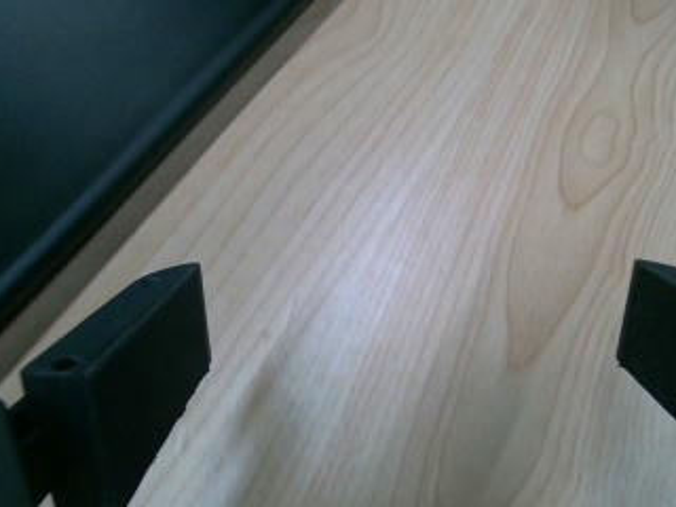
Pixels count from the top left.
Quick one: depth of the surface at 546,110, in millimetres?
Answer: About 170 mm.
how far apart the surface at 294,317 and the surface at 279,383
Use millimetres.
Answer: About 19 mm.
Along the viewing direction, how far away is the surface at 47,167, in millimetres?
Answer: About 162 mm.
Distance from the surface at 484,372 to the surface at 546,110, in millimetres?
Answer: About 105 mm.
Report the depth value at the surface at 355,30. Use millimetres.
Answer: About 196 mm.
From this vantage point, how far off is the surface at 279,383, in millimetres?
Answer: About 129 mm.
I want the depth gap: how far behind the surface at 189,294 is the surface at 294,317, in millimetres?
Answer: About 52 mm.
Distance, the surface at 47,167 to the surface at 355,30, in millimetres?
Answer: About 130 mm.
